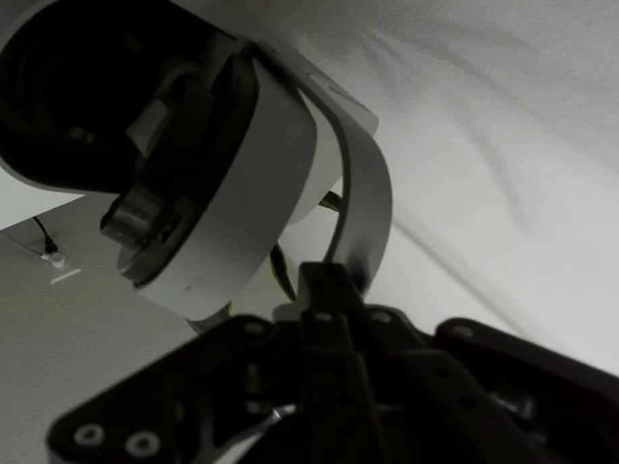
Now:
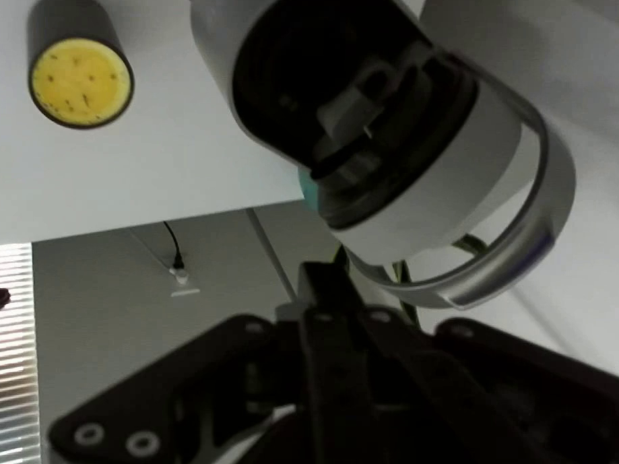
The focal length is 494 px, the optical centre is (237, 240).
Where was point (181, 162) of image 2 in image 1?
hidden
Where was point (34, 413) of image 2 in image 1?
out of view
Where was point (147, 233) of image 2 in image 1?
hidden
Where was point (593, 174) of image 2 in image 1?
[429, 92]
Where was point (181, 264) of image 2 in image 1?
[54, 248]
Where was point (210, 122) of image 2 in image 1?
hidden
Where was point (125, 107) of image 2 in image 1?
out of view
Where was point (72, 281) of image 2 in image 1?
out of view
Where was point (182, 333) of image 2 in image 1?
[74, 320]
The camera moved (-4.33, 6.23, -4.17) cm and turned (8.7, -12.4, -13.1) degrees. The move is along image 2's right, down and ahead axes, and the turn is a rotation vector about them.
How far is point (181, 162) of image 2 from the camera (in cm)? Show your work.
Same point in image 1: hidden, so can't triangulate
Estimated depth ≈ 66.6 cm
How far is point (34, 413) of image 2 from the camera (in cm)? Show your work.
Same point in image 1: out of view, so can't triangulate
Estimated depth ≈ 101.0 cm
